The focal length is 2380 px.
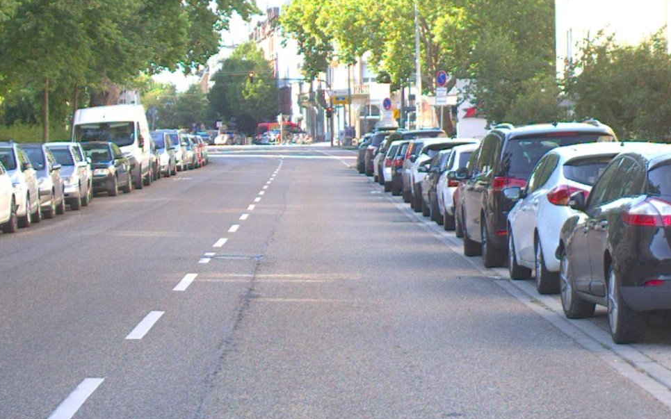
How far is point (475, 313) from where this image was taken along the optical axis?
21.4m

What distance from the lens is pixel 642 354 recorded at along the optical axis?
56.3 ft

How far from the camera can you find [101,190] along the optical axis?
5227cm

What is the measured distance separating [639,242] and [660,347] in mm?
844

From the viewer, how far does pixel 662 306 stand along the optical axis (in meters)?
17.2

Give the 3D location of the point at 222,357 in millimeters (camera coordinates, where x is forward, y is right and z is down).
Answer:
(16742, -794, 1034)

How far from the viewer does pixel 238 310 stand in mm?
21379

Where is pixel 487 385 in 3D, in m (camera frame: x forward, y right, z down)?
(15.04, 0.96, 1.10)

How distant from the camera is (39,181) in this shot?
42.4m

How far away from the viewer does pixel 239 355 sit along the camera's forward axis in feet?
55.4

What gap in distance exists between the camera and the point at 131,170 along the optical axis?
62160 mm

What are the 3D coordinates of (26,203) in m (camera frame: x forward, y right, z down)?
(38.83, -5.04, -0.09)

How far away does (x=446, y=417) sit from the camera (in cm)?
1322
